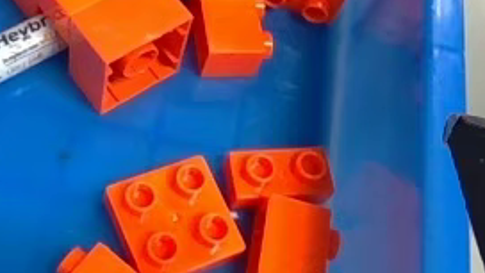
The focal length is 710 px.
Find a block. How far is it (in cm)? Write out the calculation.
Position in the image: (172, 218)
Edge pixels: (152, 172), (196, 271)
Span in the image = sqrt((196 - 152)^2 + (271 - 172)^2) = 108 px
Actual span: about 2.9 cm
Depth = focal length * actual span / span in the image = 710 * 2.9 / 108 = 19.1 cm
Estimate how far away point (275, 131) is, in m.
0.211
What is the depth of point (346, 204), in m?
0.187
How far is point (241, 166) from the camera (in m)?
0.194
